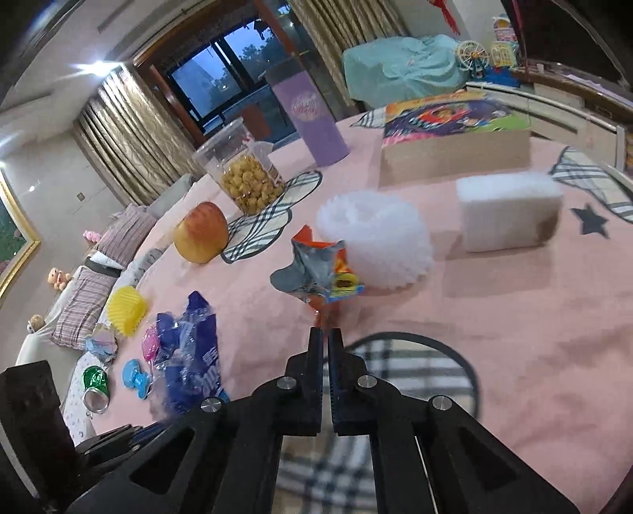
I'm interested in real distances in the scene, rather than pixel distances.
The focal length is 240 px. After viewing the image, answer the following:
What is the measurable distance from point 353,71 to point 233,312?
2.30m

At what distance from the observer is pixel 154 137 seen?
1745 millimetres

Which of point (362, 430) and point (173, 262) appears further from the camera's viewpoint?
point (173, 262)

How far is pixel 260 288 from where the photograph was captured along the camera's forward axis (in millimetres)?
240

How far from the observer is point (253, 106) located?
297.2 cm

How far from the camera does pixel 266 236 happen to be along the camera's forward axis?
30.4 cm

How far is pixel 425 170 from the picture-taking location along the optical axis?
23.1 centimetres

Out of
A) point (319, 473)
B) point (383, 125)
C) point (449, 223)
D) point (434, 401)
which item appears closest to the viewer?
point (434, 401)

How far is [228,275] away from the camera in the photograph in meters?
0.29

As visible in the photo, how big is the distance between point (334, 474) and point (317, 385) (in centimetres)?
7.3

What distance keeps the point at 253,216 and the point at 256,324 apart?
0.720ft

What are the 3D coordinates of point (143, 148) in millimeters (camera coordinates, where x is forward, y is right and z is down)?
(1760, -1828, -1264)

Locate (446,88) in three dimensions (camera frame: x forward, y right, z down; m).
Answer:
(1.152, 0.862, -1.261)

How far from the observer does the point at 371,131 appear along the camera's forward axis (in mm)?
416

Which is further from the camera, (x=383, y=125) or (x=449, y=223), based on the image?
(x=383, y=125)

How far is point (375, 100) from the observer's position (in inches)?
63.41

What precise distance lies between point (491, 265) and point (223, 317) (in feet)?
0.81

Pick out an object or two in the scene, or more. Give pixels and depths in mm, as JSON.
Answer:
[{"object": "orange snack packet", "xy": [321, 269], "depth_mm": 140}]
